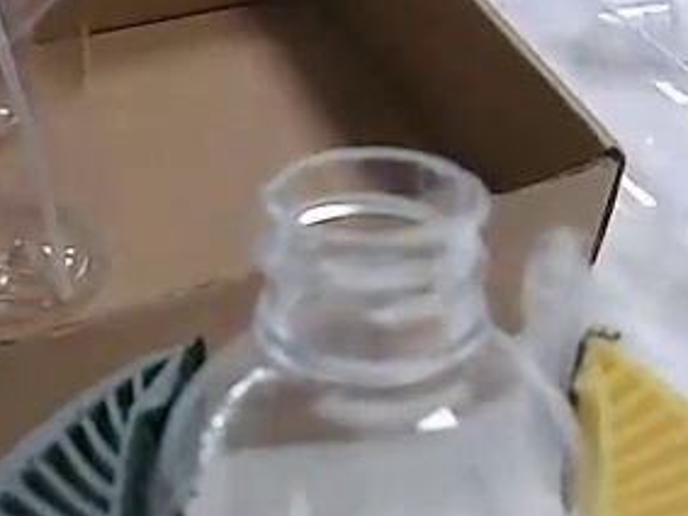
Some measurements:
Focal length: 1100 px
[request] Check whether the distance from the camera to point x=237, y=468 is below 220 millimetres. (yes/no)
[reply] yes
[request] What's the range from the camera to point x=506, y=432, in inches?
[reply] 4.5 inches
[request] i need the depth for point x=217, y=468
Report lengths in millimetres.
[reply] 113 millimetres
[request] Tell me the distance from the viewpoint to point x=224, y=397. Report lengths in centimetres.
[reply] 11.5 centimetres
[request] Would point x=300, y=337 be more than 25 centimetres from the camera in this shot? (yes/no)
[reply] no
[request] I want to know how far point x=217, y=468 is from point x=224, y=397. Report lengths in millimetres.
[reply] 7 millimetres
